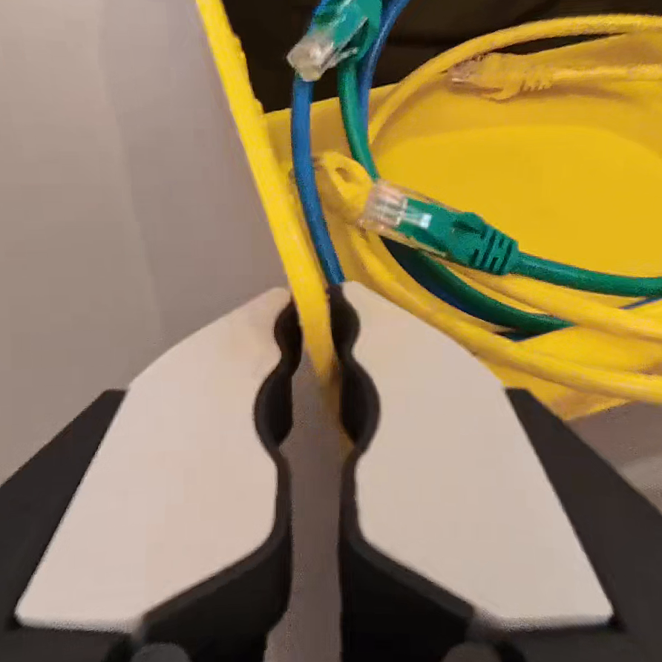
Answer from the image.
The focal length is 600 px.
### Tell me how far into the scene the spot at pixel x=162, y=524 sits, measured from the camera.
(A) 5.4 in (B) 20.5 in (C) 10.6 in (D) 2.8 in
D

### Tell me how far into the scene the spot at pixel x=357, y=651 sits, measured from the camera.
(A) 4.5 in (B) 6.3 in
B

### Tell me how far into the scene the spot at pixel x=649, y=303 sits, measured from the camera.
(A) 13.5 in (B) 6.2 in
B

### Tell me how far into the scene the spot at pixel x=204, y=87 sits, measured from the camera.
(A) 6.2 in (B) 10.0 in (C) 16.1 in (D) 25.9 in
B

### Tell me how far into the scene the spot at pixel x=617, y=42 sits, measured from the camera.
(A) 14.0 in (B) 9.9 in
B

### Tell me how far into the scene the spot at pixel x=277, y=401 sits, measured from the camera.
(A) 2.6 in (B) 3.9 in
B

